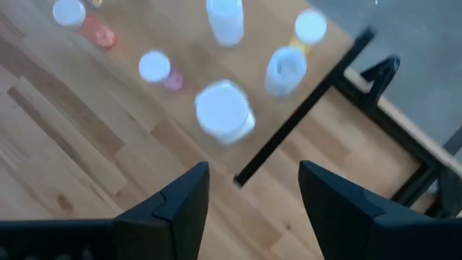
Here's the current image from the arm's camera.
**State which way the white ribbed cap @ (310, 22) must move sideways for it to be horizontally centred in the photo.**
left

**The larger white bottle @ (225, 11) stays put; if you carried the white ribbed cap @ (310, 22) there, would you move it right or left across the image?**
left

